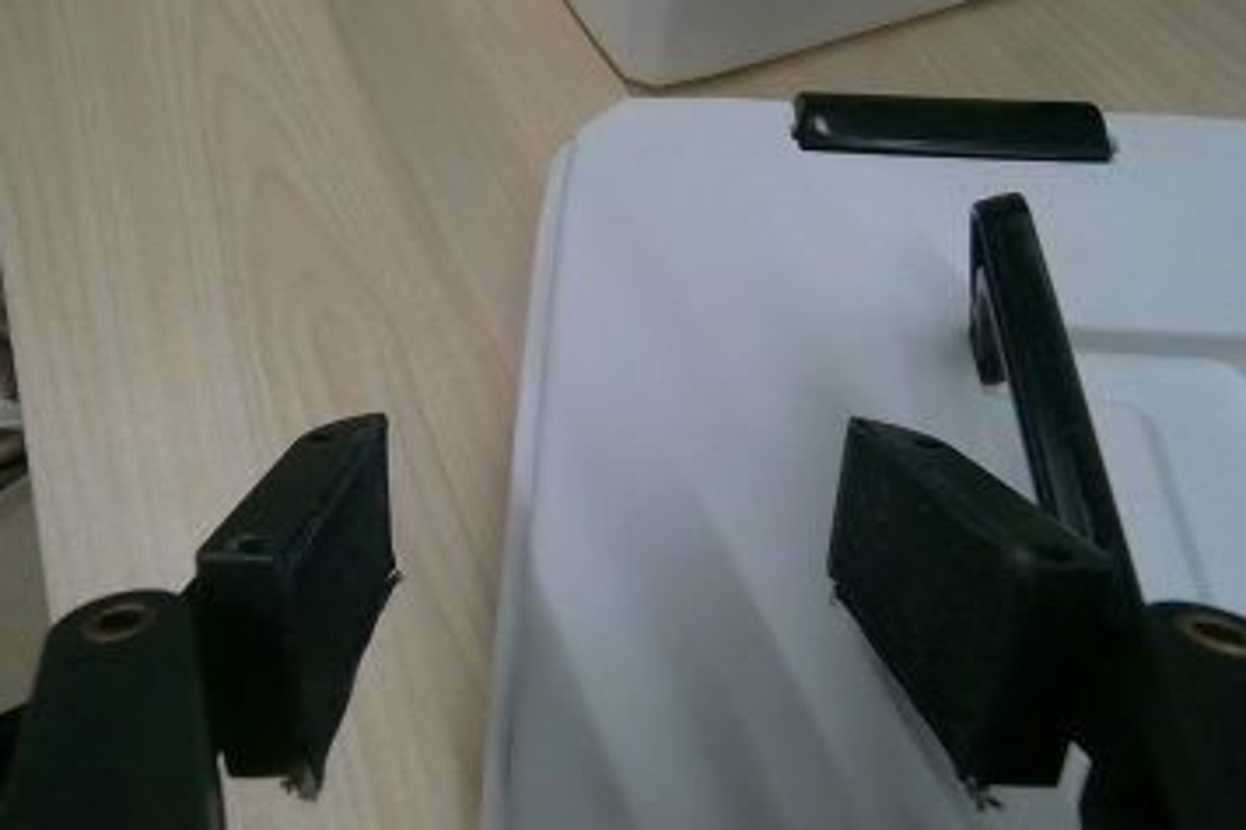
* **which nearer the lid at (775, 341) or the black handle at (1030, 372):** black handle
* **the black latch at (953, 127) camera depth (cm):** 16.8
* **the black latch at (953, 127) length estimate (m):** 0.068
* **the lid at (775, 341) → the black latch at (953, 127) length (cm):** 7.1
